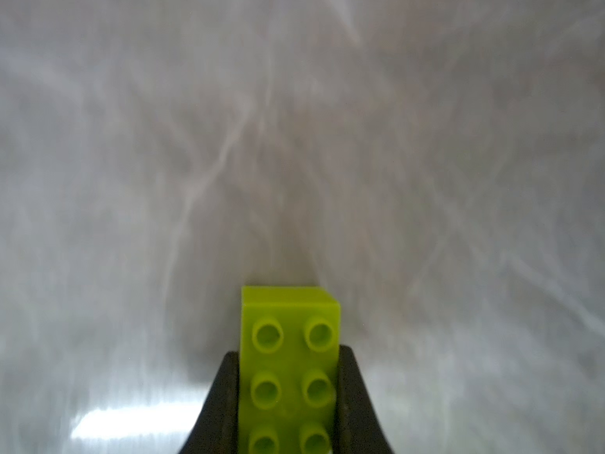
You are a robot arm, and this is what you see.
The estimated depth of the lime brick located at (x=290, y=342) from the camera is 0.08 m.
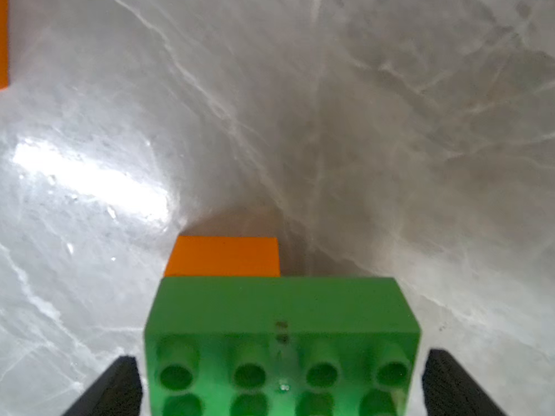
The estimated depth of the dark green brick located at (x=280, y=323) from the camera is 0.09 m.
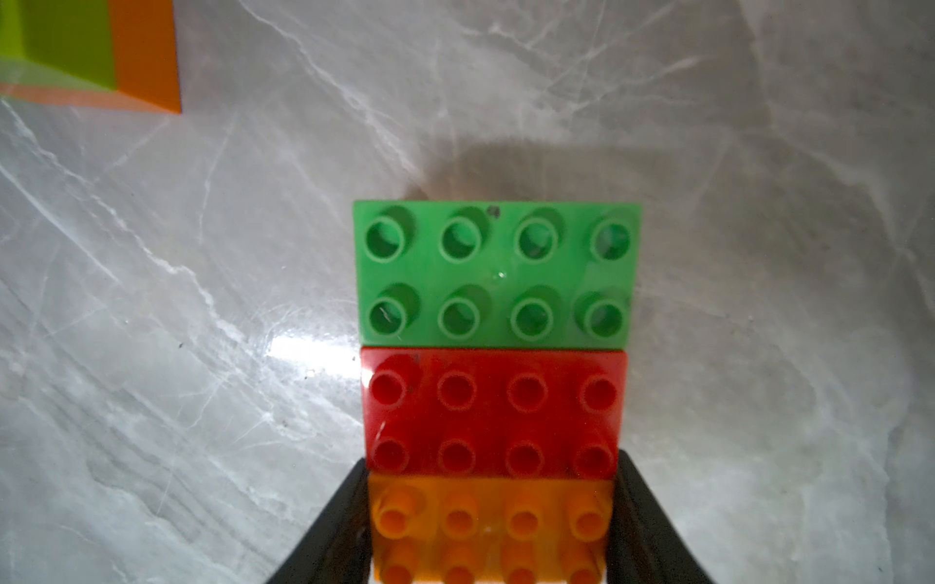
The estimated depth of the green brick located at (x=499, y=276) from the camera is 0.07 m.
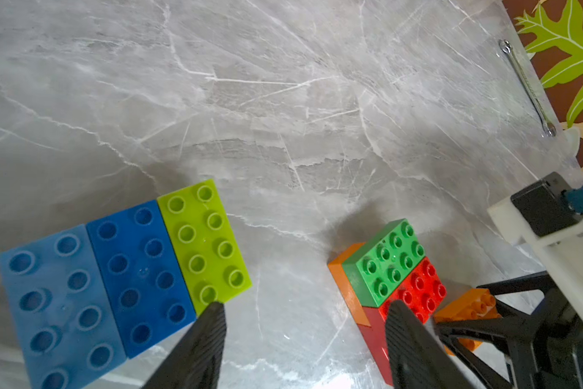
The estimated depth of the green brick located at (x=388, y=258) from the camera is 0.21 m.
